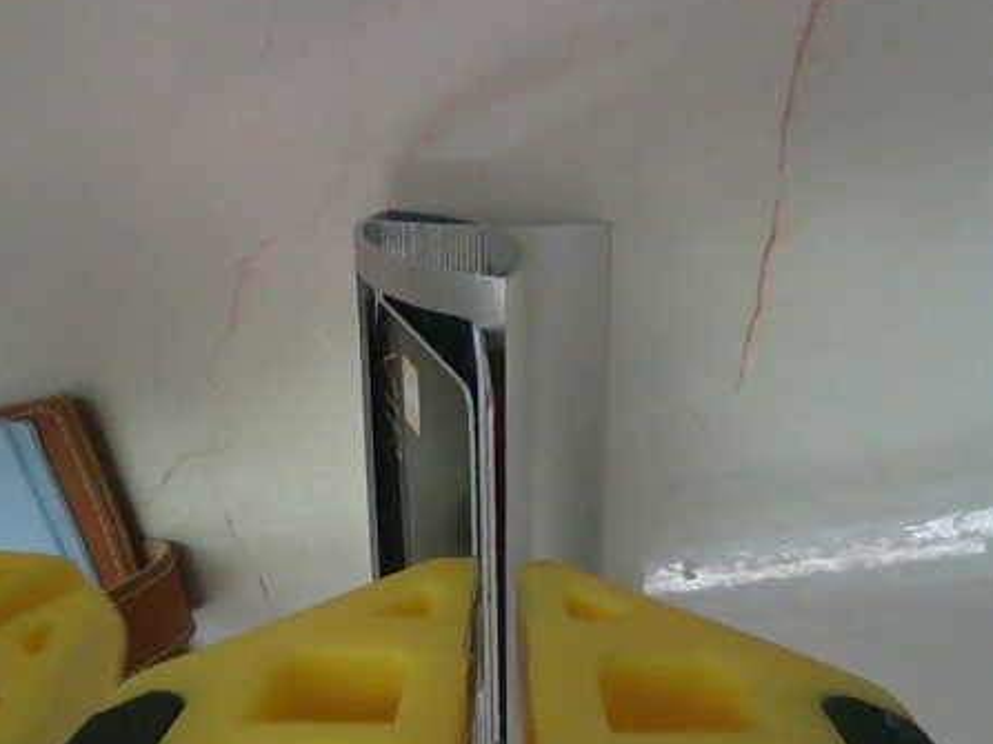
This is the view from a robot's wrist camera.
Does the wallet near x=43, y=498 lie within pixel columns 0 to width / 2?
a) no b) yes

b) yes

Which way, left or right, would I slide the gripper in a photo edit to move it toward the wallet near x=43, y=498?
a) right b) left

b) left

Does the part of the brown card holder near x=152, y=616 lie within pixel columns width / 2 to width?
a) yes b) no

b) no

